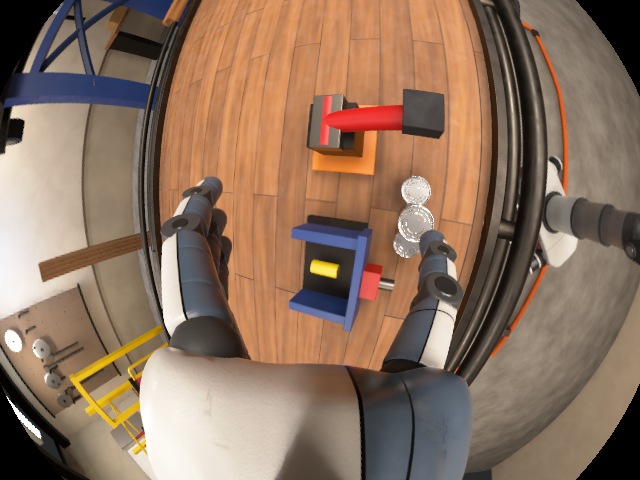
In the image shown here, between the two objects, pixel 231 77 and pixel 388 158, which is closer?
pixel 388 158

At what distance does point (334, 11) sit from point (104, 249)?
3.269 m

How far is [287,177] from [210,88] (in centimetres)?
54.8

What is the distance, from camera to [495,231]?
0.377m

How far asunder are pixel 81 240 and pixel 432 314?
14.312 ft

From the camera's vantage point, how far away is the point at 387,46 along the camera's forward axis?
38.6 cm

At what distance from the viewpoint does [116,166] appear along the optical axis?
7.451ft

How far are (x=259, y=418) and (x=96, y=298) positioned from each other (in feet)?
15.292

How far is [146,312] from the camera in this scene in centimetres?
323.9

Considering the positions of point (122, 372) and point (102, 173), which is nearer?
point (102, 173)

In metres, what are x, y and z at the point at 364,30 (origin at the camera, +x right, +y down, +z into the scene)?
(0.130, -0.611, 0.389)

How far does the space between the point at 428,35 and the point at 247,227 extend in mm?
827

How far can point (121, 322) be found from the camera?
2621 mm

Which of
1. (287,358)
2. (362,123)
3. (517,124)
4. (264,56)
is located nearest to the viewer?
(362,123)

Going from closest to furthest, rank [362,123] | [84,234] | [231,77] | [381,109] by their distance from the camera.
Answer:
1. [381,109]
2. [362,123]
3. [231,77]
4. [84,234]

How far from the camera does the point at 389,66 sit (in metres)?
0.405

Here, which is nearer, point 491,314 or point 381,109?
point 381,109

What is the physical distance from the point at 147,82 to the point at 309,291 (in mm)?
4574

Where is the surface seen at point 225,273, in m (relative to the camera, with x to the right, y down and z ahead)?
(-0.058, 0.021, 0.120)

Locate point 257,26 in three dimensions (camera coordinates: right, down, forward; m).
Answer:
(-0.238, -0.813, 0.483)

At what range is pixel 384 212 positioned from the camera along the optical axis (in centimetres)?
50.6

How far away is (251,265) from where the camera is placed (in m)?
0.697

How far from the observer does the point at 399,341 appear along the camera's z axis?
68 millimetres
